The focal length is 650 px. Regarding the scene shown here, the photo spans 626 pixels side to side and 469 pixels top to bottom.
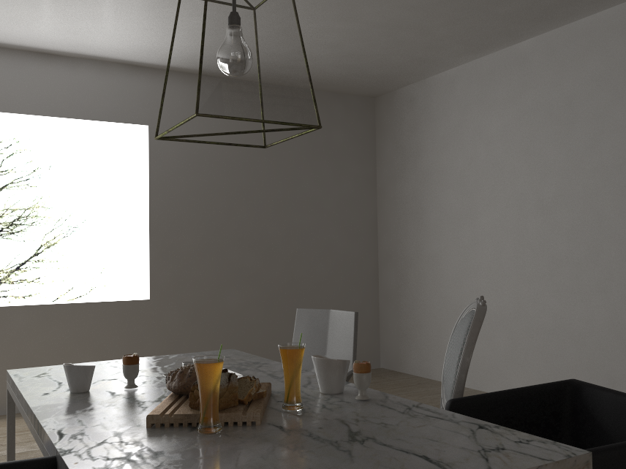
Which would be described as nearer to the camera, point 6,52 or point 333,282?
point 6,52

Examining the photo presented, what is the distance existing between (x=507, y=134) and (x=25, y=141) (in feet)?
11.1

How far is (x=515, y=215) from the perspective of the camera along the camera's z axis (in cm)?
431

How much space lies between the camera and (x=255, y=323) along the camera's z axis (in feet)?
16.7

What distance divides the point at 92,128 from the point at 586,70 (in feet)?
11.4

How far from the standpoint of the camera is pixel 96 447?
135cm

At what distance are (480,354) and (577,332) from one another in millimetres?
853

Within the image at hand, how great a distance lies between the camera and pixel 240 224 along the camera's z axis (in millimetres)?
5055

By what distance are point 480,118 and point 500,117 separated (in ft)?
0.65

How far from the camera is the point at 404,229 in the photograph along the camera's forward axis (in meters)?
5.36

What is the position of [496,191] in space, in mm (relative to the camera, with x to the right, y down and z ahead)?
(1268, -301, 4458)

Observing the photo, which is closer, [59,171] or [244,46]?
[244,46]

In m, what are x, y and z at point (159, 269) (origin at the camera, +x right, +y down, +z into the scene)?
(-1.11, 0.25, 4.72)

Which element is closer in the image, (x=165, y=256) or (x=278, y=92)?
(x=278, y=92)

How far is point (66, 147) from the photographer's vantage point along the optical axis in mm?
4835

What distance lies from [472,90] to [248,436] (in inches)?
150

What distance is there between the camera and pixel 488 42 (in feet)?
14.0

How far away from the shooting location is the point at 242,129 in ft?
16.7

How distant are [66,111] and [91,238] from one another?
975mm

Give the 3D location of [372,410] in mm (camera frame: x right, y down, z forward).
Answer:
(148, 438, 1607)

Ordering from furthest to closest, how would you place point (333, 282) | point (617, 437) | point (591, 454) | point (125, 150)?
point (333, 282) > point (125, 150) > point (617, 437) > point (591, 454)

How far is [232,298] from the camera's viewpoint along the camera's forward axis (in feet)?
16.4

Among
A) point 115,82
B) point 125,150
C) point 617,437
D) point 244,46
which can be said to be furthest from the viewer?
point 125,150
